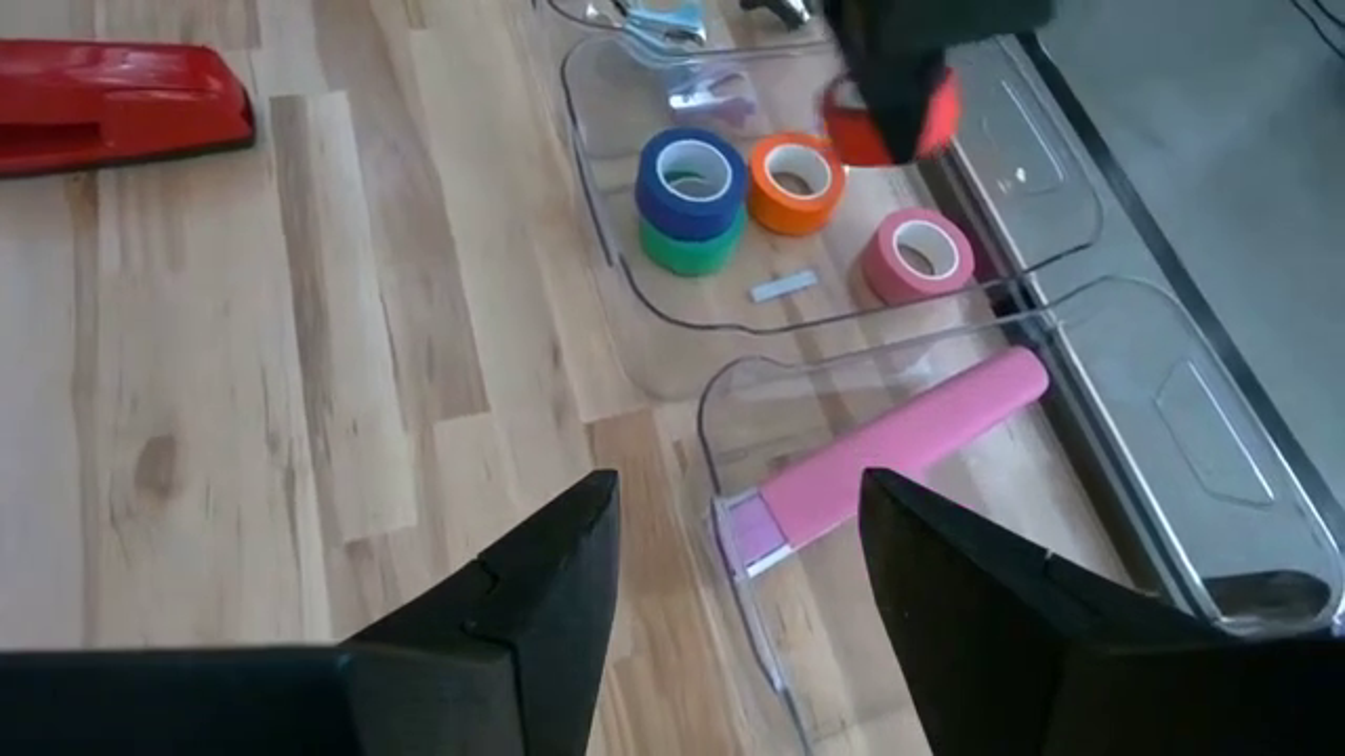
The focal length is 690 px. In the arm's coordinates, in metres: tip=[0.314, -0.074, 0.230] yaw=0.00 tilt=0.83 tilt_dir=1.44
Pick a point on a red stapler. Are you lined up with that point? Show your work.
Red stapler: pixel (110, 103)
Going straight down, the gripper lands at: (633, 642)
Offset right in the image ≈ -0.281 m
Offset up in the image ≈ 0.246 m
Image right, in the arm's axes = (cos(yaw), sin(yaw)) = (cos(0.00), sin(0.00)) = (1.000, 0.000)
Image up, in the arm's axes = (-sin(yaw), cos(yaw)) = (0.000, 1.000)
Move = offset right × image right + offset up × image up = -0.281 × (1.000, 0.000) + 0.246 × (0.000, 1.000) = (-0.281, 0.246) m
New position = tip + move = (0.314, -0.074) + (-0.281, 0.246) = (0.033, 0.172) m
Length of the move = √((-0.281)² + 0.246²) = 0.373 m
Lined up (within 0.02 m)? 0.373 ≥ 0.02, so no
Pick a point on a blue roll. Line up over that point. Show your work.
Blue roll: pixel (694, 169)
Going straight down, the gripper lands at: (633, 642)
Offset right in the image ≈ 0.022 m
Offset up in the image ≈ 0.250 m
Image right, in the arm's axes = (cos(yaw), sin(yaw)) = (cos(0.00), sin(0.00)) = (1.000, 0.000)
Image up, in the arm's axes = (-sin(yaw), cos(yaw)) = (0.000, 1.000)
Move = offset right × image right + offset up × image up = 0.022 × (1.000, 0.000) + 0.250 × (0.000, 1.000) = (0.022, 0.250) m
New position = tip + move = (0.314, -0.074) + (0.022, 0.250) = (0.336, 0.176) m
Length of the move = √(0.022² + 0.250²) = 0.251 m
Lined up already (within 0.02 m)? 0.251 ≥ 0.02, so no
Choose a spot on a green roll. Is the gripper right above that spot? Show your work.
Green roll: pixel (688, 259)
Going straight down, the gripper lands at: (633, 642)
Offset right in the image ≈ 0.022 m
Offset up in the image ≈ 0.206 m
Image right, in the arm's axes = (cos(yaw), sin(yaw)) = (cos(0.00), sin(0.00)) = (1.000, 0.000)
Image up, in the arm's axes = (-sin(yaw), cos(yaw)) = (0.000, 1.000)
Move = offset right × image right + offset up × image up = 0.022 × (1.000, 0.000) + 0.206 × (0.000, 1.000) = (0.022, 0.206) m
New position = tip + move = (0.314, -0.074) + (0.022, 0.206) = (0.336, 0.132) m
Length of the move = √(0.022² + 0.206²) = 0.207 m
Lined up (within 0.02 m)? 0.207 ≥ 0.02, so no
